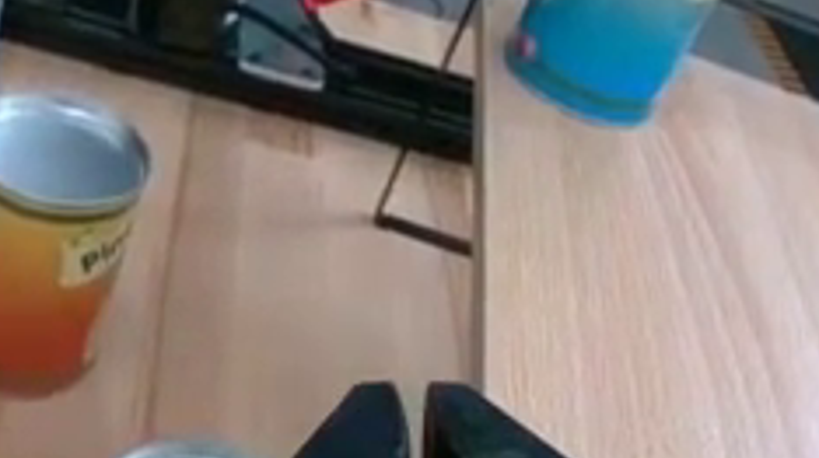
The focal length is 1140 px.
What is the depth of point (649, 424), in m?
0.317
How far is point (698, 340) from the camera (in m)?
0.357
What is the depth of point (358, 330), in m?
0.537
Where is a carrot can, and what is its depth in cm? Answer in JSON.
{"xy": [57, 166], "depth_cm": 39.9}
